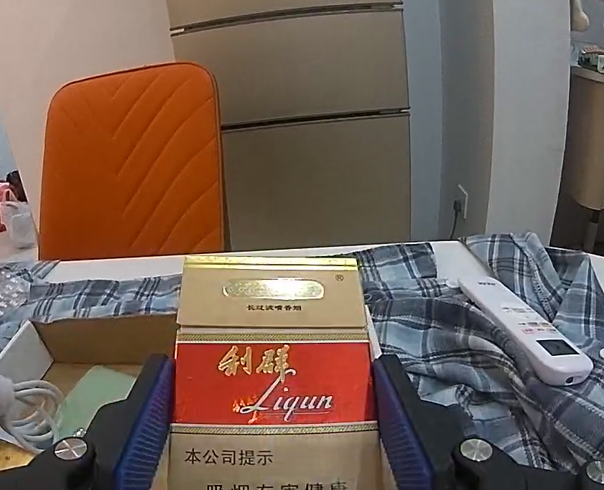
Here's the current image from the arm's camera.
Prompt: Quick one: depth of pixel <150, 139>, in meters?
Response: 0.570 m.

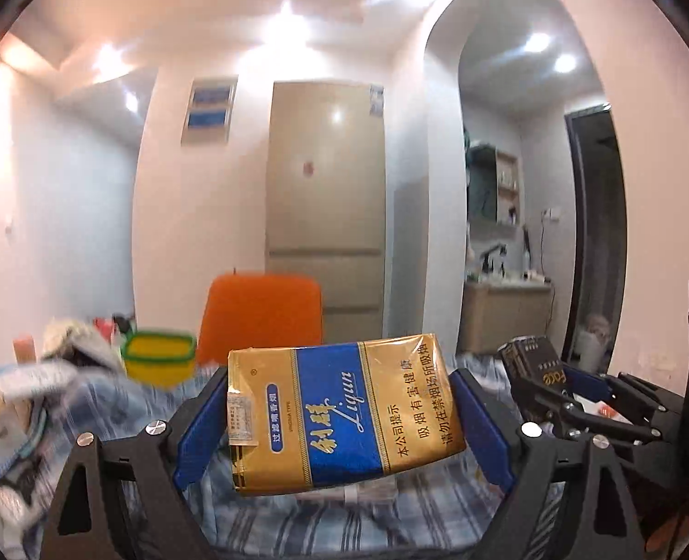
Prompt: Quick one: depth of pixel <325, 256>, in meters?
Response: 1.182 m.

